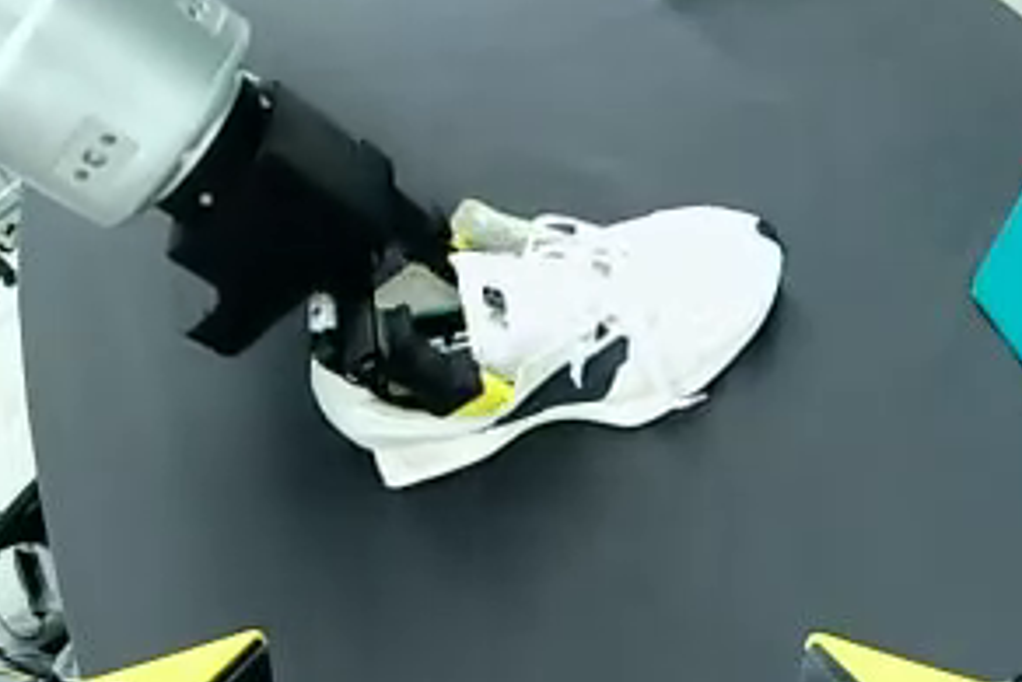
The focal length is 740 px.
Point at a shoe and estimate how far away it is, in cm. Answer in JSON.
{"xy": [593, 323], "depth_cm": 40.0}
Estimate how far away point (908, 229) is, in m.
0.467
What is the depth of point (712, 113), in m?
0.533
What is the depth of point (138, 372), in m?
0.531
